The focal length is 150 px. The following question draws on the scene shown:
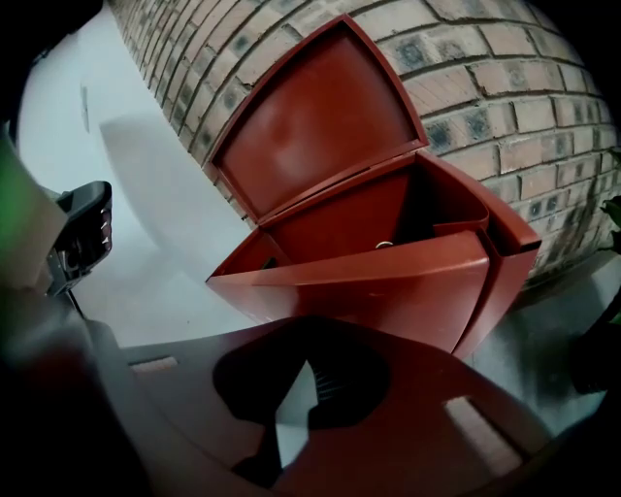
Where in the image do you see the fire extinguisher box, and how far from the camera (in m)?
(388,272), 0.051 m

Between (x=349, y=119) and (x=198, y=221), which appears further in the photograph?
(x=198, y=221)

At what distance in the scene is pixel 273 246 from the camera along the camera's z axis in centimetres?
34.1

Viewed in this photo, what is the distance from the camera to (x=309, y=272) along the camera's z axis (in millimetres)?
98

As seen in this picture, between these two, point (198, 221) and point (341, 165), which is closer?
point (341, 165)

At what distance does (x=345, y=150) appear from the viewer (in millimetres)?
187

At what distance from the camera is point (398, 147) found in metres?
0.147

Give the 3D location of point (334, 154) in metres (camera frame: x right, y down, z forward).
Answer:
(0.035, -0.135, 0.198)

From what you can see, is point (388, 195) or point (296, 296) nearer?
point (296, 296)

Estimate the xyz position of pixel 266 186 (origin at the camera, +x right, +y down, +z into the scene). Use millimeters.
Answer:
(-93, -121, 285)

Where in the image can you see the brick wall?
(514, 78)

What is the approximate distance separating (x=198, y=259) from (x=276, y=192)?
261 millimetres

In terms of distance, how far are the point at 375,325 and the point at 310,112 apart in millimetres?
264

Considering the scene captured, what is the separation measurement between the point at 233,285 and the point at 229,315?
12.56 inches

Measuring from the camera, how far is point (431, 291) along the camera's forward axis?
0.144 ft

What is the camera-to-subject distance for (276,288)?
0.107 metres

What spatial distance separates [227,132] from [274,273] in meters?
0.308

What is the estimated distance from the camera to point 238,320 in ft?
1.248

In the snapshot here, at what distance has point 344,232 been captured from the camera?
25.3 cm
